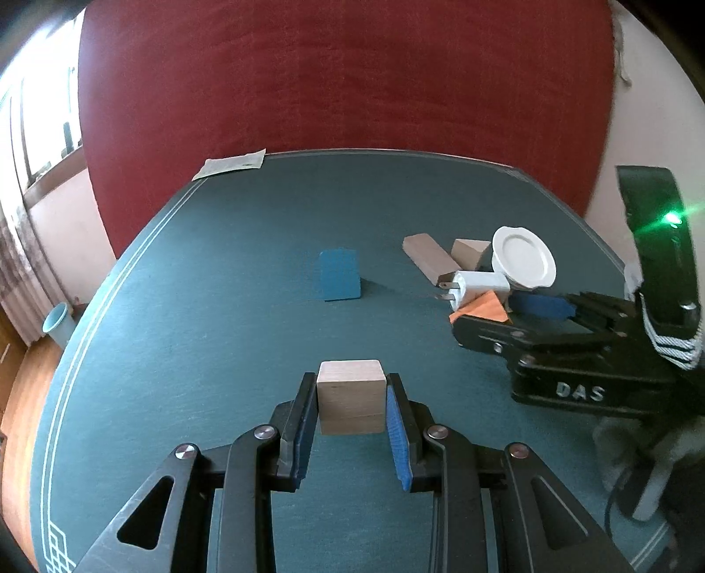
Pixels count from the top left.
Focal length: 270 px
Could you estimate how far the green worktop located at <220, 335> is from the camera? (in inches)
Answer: 7.0 in from the camera.
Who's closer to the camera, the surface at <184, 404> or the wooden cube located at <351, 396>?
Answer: It looks like the wooden cube located at <351, 396> is nearer.
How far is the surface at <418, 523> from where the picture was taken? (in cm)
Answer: Somewhere near 10.1 cm.
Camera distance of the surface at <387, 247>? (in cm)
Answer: Its depth is about 25.5 cm.
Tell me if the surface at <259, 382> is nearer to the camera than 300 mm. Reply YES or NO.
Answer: YES.
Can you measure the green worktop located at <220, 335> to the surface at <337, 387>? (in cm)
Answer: 11.3 cm or so.
